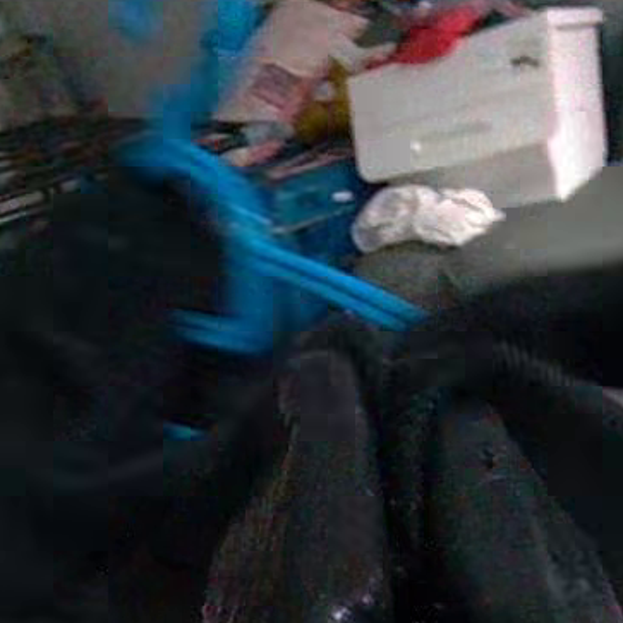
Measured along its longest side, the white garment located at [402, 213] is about 23.5 centimetres.
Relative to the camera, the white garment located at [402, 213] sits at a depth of 111.5 centimetres.
